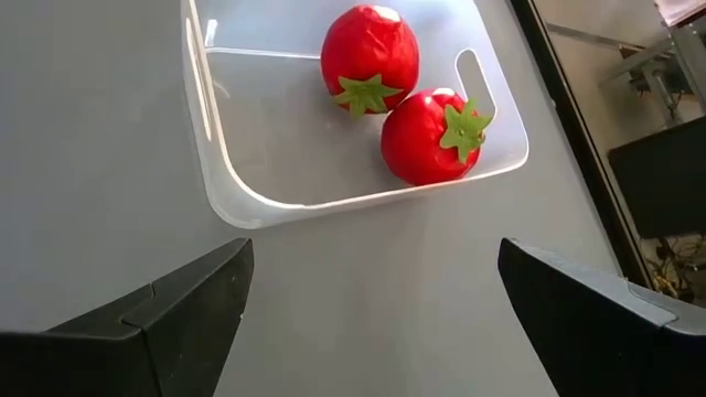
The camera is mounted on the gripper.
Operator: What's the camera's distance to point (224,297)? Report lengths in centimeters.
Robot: 8.7 centimeters.
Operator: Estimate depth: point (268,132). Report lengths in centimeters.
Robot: 23.5 centimeters.
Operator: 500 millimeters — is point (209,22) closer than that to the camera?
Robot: Yes.
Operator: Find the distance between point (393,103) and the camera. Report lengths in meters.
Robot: 0.238 meters.
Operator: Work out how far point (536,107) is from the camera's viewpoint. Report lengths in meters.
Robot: 0.418 meters.
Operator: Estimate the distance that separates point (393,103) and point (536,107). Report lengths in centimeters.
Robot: 26.5 centimeters.
